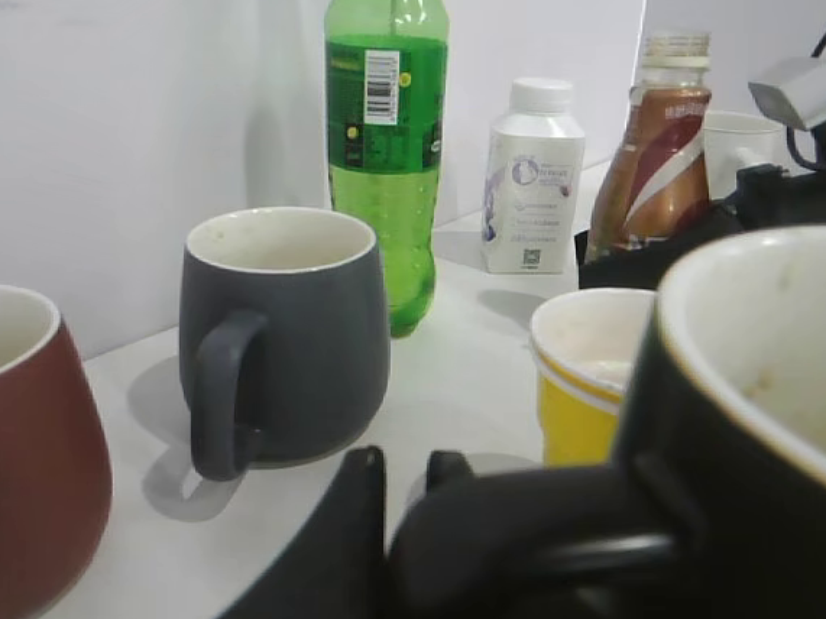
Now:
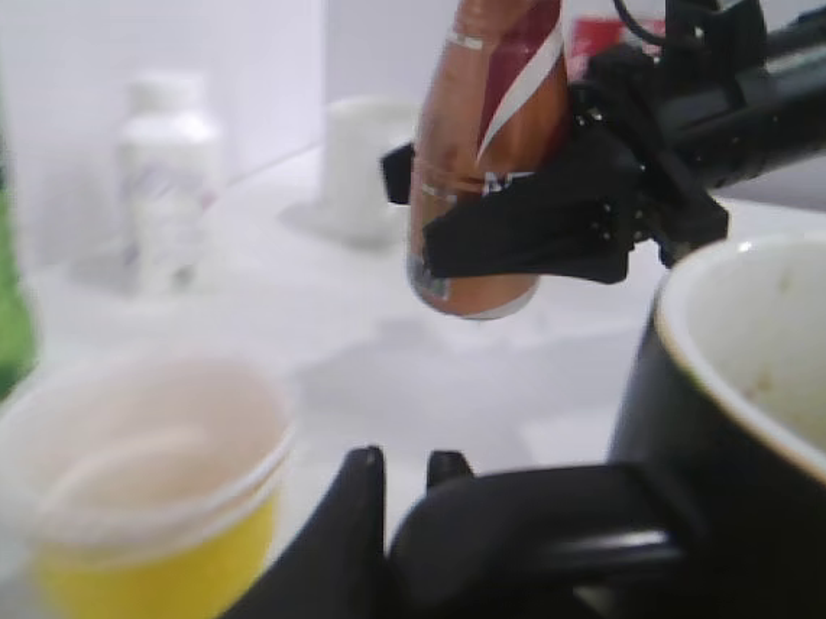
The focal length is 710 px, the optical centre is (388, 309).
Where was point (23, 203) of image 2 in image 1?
hidden
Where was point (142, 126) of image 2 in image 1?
[517, 122]
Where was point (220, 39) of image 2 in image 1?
[560, 50]
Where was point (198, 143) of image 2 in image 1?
[568, 139]
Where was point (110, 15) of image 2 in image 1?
[484, 28]
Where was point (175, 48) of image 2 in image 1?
[525, 58]
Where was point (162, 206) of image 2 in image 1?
[527, 192]
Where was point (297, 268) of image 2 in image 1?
hidden
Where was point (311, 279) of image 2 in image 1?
hidden
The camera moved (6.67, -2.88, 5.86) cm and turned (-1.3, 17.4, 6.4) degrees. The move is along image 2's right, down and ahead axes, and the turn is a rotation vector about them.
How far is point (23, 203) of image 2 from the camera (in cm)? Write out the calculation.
In image 1: hidden, so can't triangulate
Depth by eye ≈ 43.8 cm
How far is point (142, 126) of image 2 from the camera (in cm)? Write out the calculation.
In image 1: (517, 122)
Lens distortion: small
Corrected for the turn = (517, 122) rotated by (1.3, -17.4, -6.4) degrees = (277, 104)
Parallax in x = 277 - 142 = 135 px
Pixels from centre = 277 - 388 = -111 px
Depth = (focal length * move right - pixels from centre * move ahead) / parallax = (710 * 6.67 - (-111) * 5.86) / 135 = (4735.7 - (-650.46)) / 135 = 5386.16 / 135 = 39.9 cm
